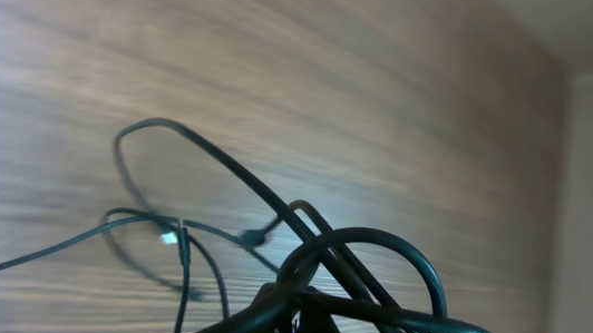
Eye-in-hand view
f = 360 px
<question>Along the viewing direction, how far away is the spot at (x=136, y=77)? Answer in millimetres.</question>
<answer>Approx. 303 millimetres.</answer>
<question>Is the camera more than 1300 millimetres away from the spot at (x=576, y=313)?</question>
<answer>No.</answer>
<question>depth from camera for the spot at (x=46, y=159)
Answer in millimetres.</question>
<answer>Approx. 265 millimetres.</answer>
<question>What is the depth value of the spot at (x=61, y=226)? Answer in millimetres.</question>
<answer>Approx. 269 millimetres.</answer>
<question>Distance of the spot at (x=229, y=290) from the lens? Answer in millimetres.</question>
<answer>Approx. 346 millimetres.</answer>
